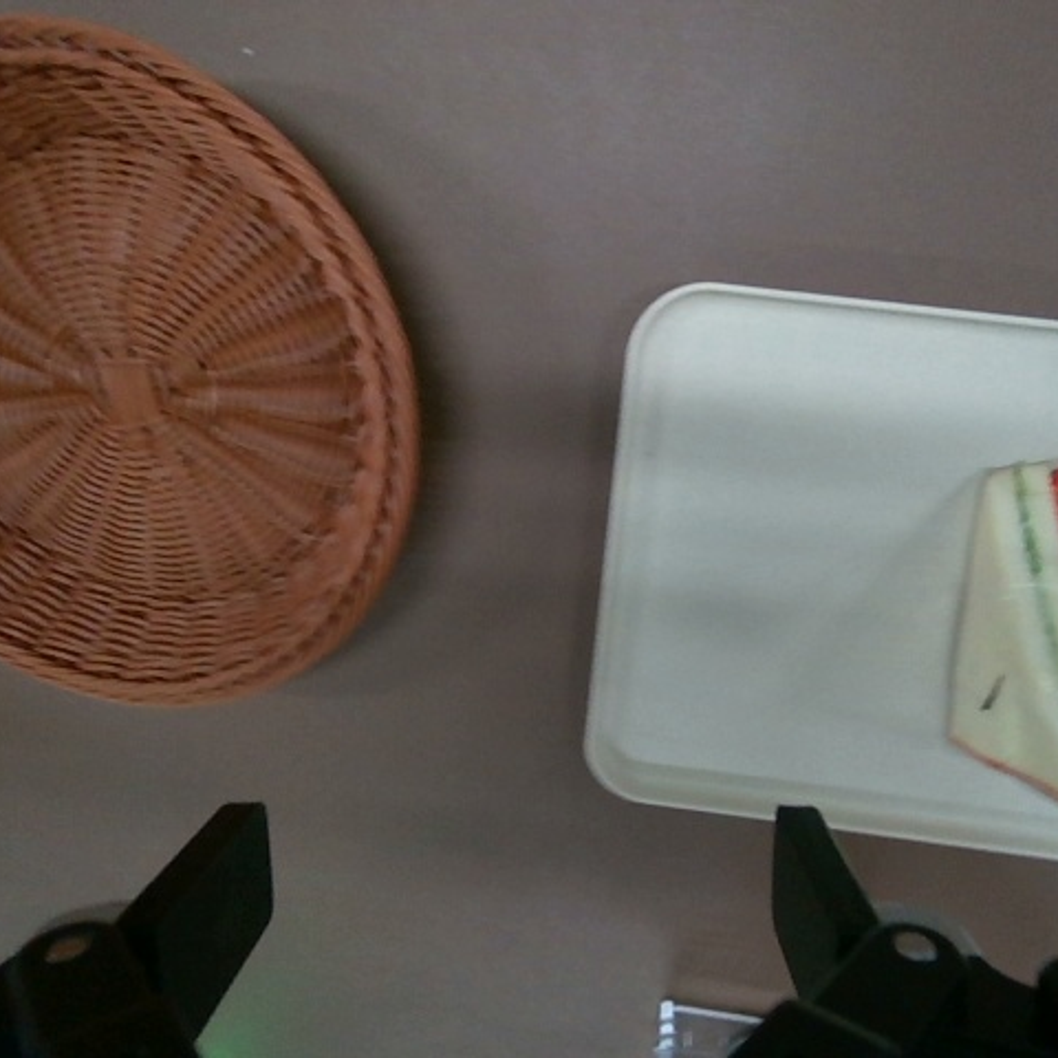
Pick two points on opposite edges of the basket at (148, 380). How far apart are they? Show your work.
True size ≈ 28.2 cm
Edges: (149, 47), (149, 702)
Apparent size = 702 − 47 = 655 px
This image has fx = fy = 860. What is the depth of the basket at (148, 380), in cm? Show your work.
Distance from the camera = focal length × true size ÷ apparent size = 860 × 28.2 ÷ 655 = 37.0 cm
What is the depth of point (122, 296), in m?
0.390
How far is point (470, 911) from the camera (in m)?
0.505
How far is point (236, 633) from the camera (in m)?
0.421
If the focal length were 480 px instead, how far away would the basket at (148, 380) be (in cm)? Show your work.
Distance from the camera = focal length × true size ÷ apparent size = 480 × 28.2 ÷ 655 = 20.7 cm
